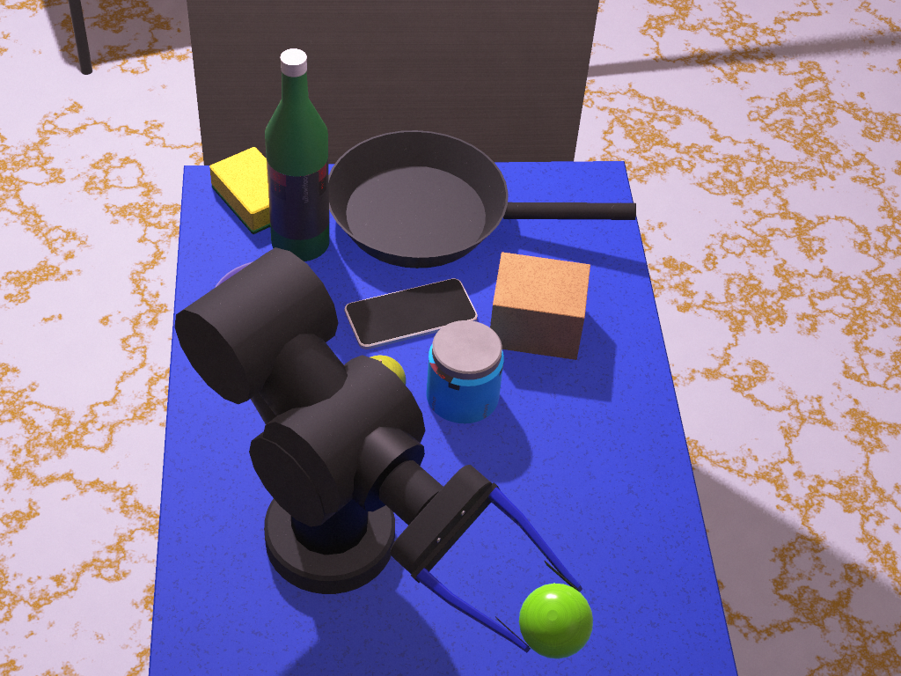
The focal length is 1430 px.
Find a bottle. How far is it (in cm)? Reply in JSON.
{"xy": [297, 166], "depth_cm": 172.3}
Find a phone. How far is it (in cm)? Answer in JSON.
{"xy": [408, 313], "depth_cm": 179.0}
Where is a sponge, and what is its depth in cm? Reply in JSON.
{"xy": [244, 187], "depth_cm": 187.5}
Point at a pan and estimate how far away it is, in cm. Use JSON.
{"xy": [433, 199], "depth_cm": 193.1}
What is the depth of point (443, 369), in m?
1.63
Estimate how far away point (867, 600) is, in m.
2.62
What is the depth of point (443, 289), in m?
1.82
